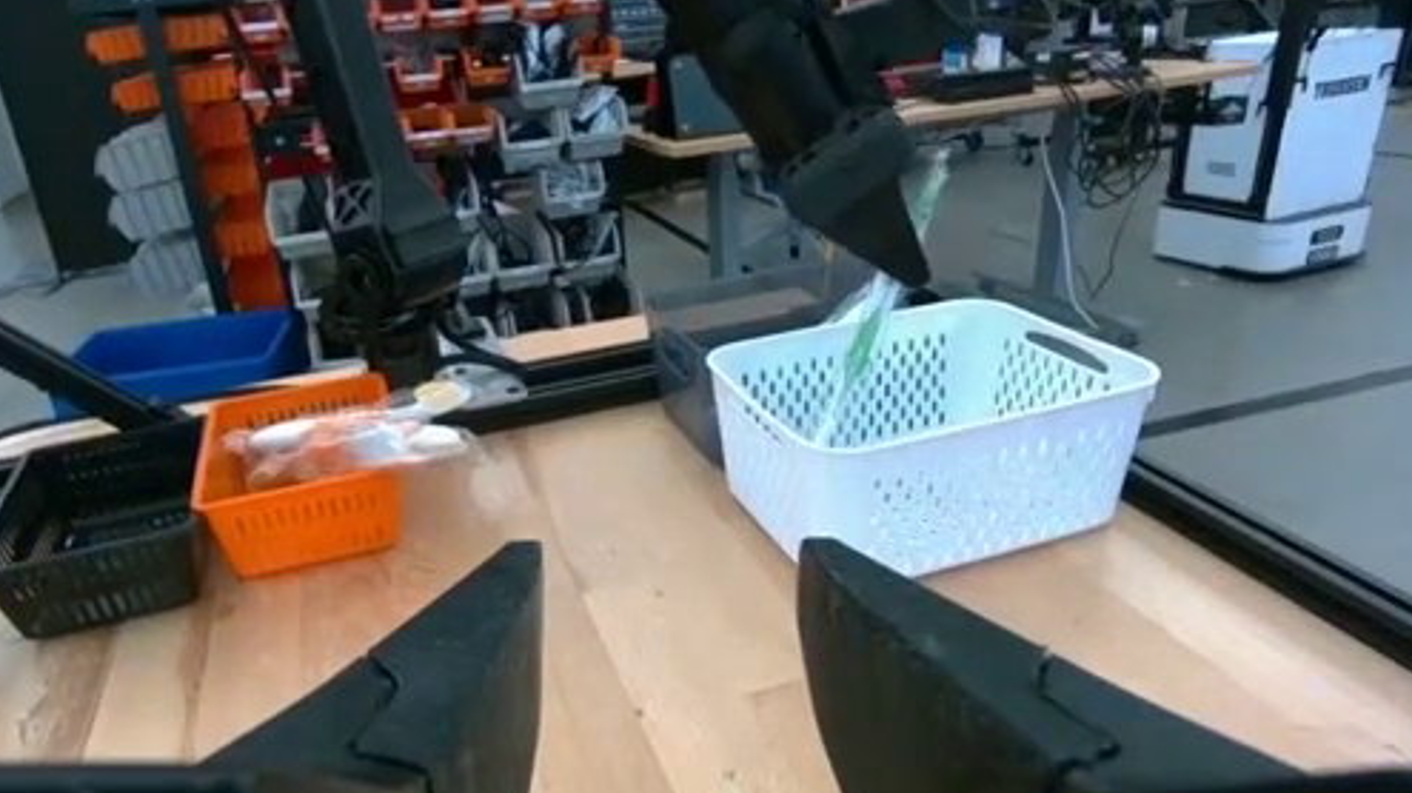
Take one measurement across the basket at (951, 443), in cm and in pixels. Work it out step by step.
Real size ≈ 20.5 cm
Opposite edges: (715, 400), (1127, 462)
Apparent size = √((1127 - 715)² + (462 - 400)²) = 417 px
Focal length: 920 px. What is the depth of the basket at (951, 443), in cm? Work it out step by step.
Depth = focal length × real size / apparent size = 920 × 20.5 / 417 = 45.2 cm
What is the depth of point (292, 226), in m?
2.211
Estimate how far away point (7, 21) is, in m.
3.332
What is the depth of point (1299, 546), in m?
0.424
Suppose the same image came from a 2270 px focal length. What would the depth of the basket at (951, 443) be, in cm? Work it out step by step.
Depth = focal length × real size / apparent size = 2270 × 20.5 / 417 = 111.6 cm
